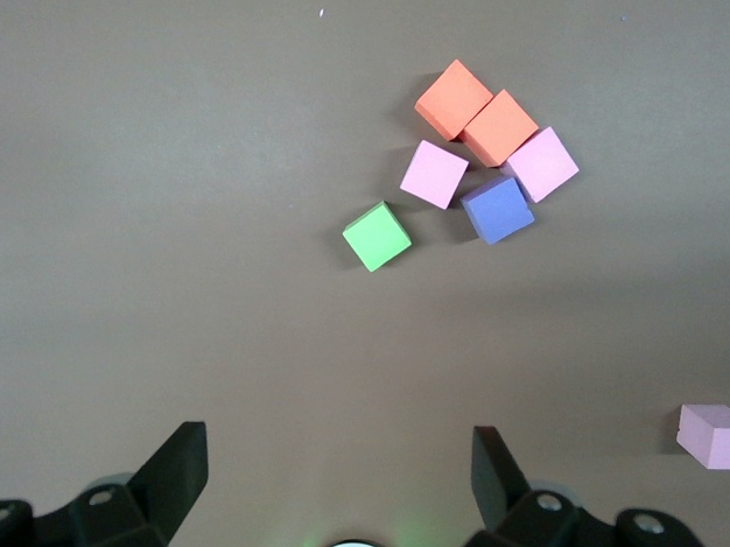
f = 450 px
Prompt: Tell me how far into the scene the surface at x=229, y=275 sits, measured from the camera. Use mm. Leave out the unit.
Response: 622

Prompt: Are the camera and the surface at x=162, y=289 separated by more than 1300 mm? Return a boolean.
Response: false

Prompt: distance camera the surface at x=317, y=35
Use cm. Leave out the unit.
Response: 55.7

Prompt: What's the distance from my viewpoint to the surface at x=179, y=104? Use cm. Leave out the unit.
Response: 57.9

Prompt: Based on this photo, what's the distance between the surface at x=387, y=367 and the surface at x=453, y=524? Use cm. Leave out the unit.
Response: 27.7

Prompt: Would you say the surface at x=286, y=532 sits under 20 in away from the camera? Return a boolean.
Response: false

